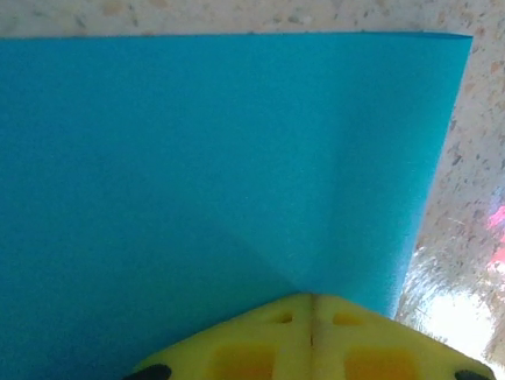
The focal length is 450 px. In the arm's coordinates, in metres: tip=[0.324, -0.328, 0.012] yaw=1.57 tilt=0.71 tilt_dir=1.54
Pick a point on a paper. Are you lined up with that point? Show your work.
Paper: pixel (166, 177)
Where the gripper would land if lowered straight down: (308, 317)
Error right in the image ≈ -0.025 m
Error up in the image ≈ 0.044 m
Image right, in the arm's axes = (cos(yaw), sin(yaw)) = (cos(1.57), sin(1.57)) = (0.001, 1.000)
Image up, in the arm's axes = (-sin(yaw), cos(yaw)) = (-1.000, 0.001)
Move = error right × image right + error up × image up = -0.025 × (0.001, 1.000) + 0.044 × (-1.000, 0.001) = (-0.044, -0.025) m
New position = tip + move = (0.324, -0.328) + (-0.044, -0.025) = (0.280, -0.353) m
Length of the move = √((-0.044)² + (-0.025)²) = 0.051 m
Lined up (within 0.02 m)? 0.051 ≥ 0.02, so no
